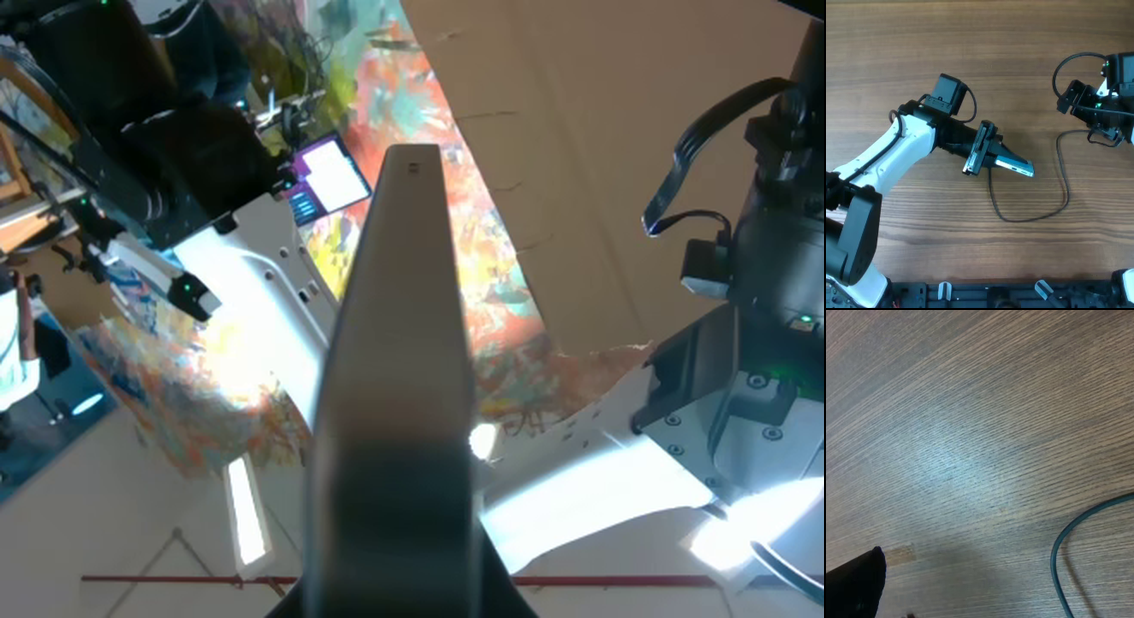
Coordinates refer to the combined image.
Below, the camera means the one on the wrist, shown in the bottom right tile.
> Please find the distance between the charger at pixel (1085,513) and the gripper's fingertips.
103 mm.
